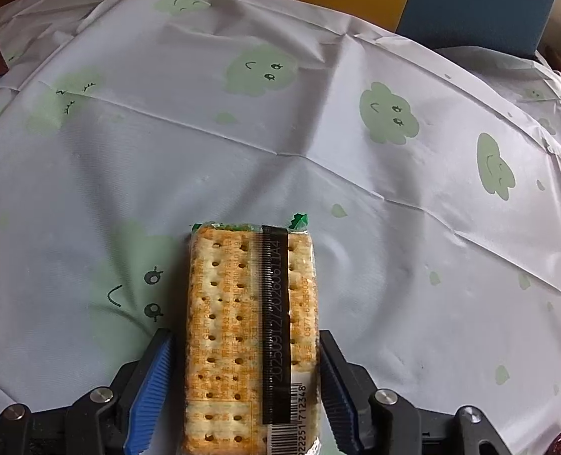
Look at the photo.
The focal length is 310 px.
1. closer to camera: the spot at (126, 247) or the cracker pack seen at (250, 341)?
cracker pack seen at (250, 341)
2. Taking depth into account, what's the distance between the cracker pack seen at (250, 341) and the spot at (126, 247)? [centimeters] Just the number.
6.9
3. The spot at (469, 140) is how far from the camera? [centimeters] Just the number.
19.9
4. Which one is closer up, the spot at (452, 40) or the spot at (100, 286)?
spot at (100, 286)
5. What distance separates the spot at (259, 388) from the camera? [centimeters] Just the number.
9.1
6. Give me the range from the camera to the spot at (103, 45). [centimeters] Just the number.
18.2
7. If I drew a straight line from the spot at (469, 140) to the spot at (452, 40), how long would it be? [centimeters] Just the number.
63.3
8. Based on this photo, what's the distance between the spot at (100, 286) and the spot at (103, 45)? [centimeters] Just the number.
19.5
